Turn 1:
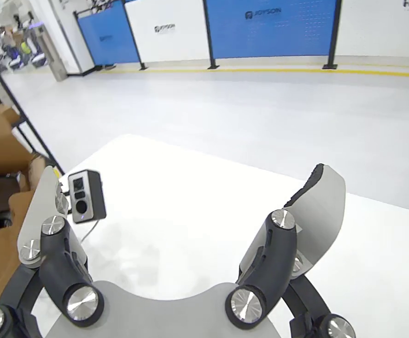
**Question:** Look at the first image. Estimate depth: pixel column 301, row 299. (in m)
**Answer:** about 0.08 m

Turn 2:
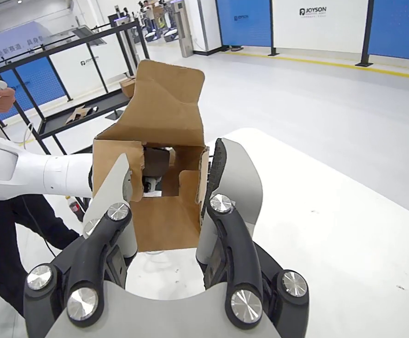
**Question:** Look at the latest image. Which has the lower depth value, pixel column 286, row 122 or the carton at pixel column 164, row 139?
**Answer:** the carton at pixel column 164, row 139

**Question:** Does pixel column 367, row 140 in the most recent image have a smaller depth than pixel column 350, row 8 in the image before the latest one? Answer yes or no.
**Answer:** yes

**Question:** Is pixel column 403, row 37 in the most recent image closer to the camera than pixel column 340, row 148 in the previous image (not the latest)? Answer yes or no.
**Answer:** no

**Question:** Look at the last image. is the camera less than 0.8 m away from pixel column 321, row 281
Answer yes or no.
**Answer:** yes

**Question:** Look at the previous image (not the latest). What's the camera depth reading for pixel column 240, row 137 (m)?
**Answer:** about 1.78 m

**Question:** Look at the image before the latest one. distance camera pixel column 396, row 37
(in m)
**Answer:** about 2.10 m

